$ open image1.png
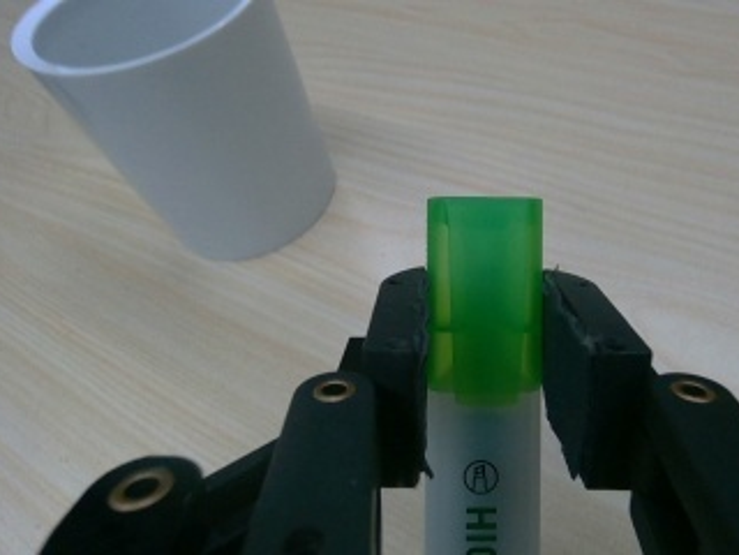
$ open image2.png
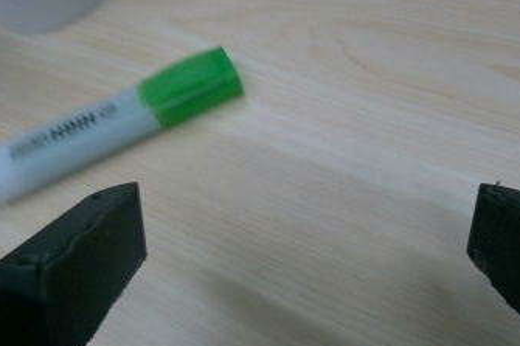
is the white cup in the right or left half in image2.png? Left.
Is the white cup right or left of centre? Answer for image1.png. Left.
